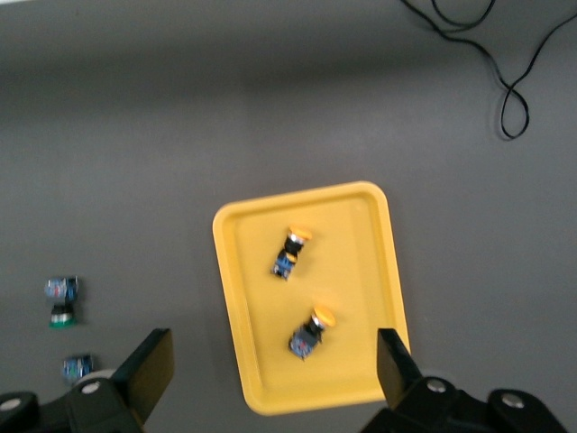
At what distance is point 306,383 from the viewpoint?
56.8 centimetres

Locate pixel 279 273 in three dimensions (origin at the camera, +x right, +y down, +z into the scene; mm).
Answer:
(-17, 86, 541)

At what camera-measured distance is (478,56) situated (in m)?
0.517

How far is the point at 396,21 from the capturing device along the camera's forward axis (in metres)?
0.521

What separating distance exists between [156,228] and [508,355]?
59.6 cm

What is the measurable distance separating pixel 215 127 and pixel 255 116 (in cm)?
6.7

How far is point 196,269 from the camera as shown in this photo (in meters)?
0.569

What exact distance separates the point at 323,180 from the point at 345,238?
97mm

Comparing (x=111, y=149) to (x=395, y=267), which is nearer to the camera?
(x=395, y=267)

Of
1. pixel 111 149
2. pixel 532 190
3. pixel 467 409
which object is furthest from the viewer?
pixel 111 149

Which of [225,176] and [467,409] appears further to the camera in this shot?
[225,176]

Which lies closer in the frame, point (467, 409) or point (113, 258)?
point (467, 409)

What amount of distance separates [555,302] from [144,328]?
2.159 feet

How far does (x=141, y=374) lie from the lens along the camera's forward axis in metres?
0.121

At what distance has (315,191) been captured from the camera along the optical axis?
518mm

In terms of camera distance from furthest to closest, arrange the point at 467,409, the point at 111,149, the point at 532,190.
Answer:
1. the point at 111,149
2. the point at 532,190
3. the point at 467,409

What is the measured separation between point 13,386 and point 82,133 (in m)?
0.453

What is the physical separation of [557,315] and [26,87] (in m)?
0.920

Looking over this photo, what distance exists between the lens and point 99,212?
1.878 ft

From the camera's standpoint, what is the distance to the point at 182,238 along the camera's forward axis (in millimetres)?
567

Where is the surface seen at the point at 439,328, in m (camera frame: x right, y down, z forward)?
(0.235, 0.175, 0.548)

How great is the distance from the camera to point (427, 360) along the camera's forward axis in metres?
0.553

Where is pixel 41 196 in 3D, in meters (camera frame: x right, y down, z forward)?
(-0.415, -0.036, 0.576)
